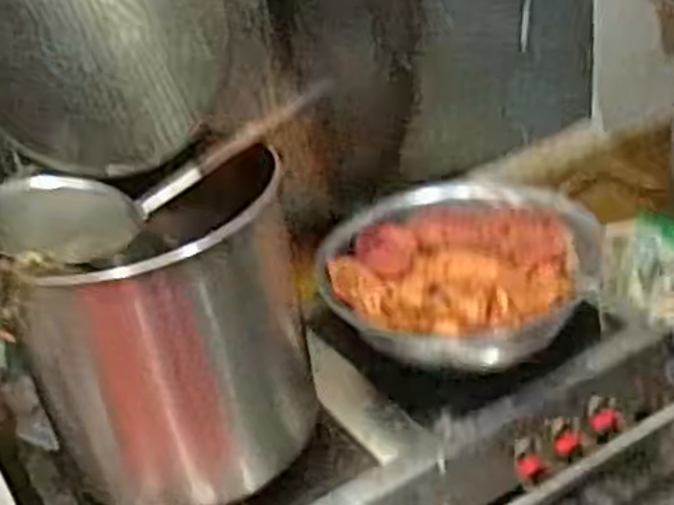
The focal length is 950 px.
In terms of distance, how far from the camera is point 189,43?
162.4 cm

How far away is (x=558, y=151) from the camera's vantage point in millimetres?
2275

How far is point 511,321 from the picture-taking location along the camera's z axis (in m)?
1.691

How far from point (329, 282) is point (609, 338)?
1.740 feet

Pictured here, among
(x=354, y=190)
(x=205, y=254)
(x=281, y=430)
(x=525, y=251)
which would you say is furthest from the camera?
(x=354, y=190)

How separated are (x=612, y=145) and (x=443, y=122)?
45.9cm

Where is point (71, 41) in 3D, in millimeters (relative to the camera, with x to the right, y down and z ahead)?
(-444, -353, 1580)

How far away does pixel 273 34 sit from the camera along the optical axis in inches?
72.52

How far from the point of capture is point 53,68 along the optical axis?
62.59 inches

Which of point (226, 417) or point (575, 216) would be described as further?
point (575, 216)

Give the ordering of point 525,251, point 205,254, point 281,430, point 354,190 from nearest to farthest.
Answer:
1. point 205,254
2. point 281,430
3. point 525,251
4. point 354,190

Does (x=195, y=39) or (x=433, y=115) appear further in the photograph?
(x=433, y=115)

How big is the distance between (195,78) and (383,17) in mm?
466

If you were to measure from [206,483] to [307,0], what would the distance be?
0.922m

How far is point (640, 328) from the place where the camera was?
1.799 meters

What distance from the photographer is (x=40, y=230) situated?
1.524 m

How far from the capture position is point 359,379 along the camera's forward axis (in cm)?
178.1

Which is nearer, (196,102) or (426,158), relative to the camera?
(196,102)

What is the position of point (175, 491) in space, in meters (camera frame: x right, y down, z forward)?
(-0.270, 0.399, 1.570)

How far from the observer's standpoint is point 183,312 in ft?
4.864

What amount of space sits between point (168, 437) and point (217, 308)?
9.44 inches

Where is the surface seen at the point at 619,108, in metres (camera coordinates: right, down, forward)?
(0.647, -0.331, 2.242)

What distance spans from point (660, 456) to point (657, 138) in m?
0.736
